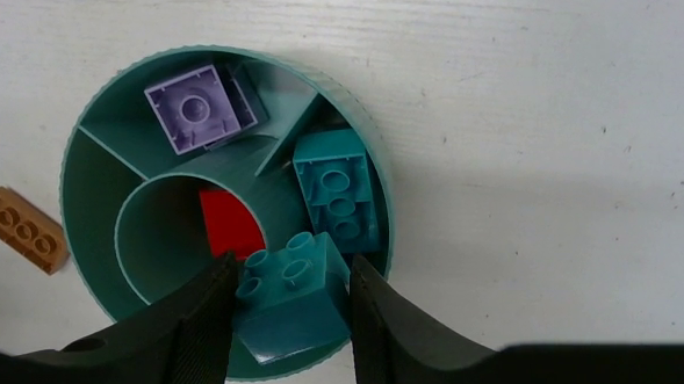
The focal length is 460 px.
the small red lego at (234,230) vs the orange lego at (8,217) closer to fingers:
small red lego
